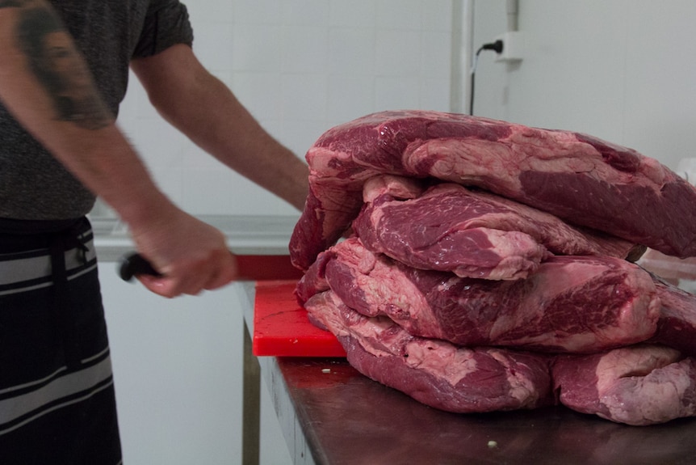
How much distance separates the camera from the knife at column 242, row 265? 155 centimetres
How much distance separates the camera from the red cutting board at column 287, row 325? 149 centimetres
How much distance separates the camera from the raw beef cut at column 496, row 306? 127 centimetres
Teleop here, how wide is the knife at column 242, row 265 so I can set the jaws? 4 centimetres
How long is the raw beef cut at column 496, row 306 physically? 42 centimetres
